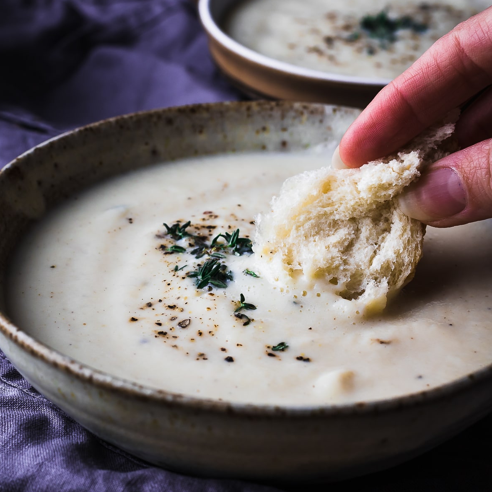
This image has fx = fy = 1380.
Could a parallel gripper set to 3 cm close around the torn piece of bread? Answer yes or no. no
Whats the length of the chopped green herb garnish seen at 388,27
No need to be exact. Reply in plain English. 3 cm.
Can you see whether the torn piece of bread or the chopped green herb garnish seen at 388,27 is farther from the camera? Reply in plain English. The chopped green herb garnish, it's more distant.
